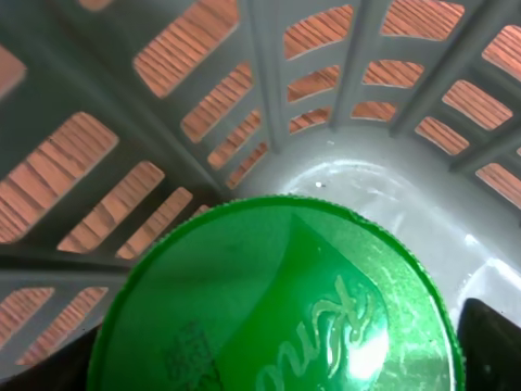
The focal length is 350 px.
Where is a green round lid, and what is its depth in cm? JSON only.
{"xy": [279, 299], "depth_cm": 6.5}
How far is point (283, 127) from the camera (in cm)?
12.5
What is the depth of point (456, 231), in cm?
15.2
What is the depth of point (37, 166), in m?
0.176
